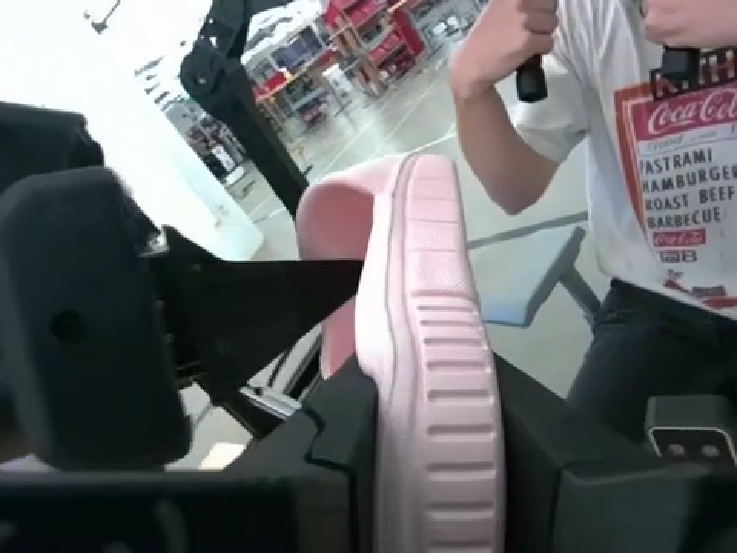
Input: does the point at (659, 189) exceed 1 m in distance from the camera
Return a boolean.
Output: False
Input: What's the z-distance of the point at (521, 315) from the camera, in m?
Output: Approx. 0.743 m
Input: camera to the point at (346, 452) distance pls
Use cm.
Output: Approx. 6.3 cm
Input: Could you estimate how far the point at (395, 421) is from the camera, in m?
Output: Approx. 0.081 m
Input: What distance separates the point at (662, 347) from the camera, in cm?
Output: Approx. 71.3 cm
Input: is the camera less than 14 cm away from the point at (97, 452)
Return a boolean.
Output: True
